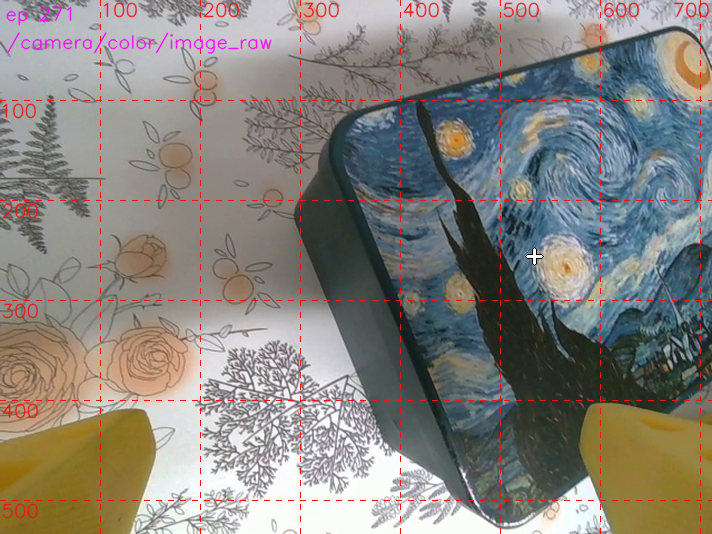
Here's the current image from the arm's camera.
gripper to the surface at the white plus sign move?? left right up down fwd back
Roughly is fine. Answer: Right: 53 millimeters, up: 16 millimeters, forward: 55 millimeters
